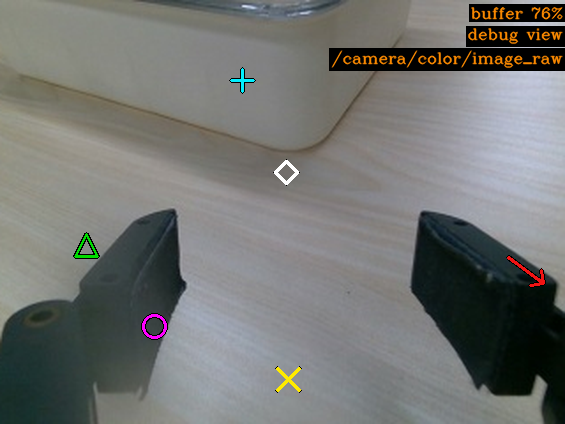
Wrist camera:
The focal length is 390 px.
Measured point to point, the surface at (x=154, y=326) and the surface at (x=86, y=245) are 12.2 centimetres apart.
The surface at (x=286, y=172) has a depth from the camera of 20.6 centimetres.
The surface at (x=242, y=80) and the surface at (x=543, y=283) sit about 15.3 centimetres from each other.
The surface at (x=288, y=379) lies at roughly 13.4 centimetres from the camera.
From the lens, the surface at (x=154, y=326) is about 7.8 centimetres away.
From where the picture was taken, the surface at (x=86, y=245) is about 18.0 centimetres away.
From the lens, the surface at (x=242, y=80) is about 18.5 centimetres away.
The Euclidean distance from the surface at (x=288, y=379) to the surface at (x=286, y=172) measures 10.7 centimetres.
